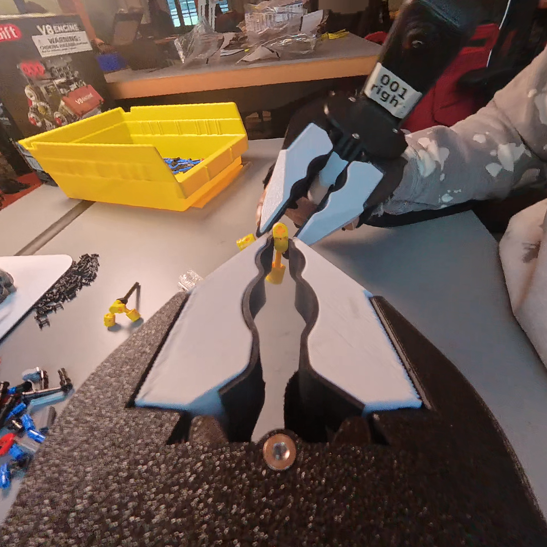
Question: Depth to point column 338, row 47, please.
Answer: 740 millimetres

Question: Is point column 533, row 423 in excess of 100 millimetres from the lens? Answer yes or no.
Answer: yes

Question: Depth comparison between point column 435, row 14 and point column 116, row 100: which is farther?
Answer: point column 116, row 100

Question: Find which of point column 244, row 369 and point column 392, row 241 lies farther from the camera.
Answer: point column 392, row 241

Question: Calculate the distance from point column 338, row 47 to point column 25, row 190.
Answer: 1996 millimetres

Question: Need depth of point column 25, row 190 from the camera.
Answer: 1806 millimetres

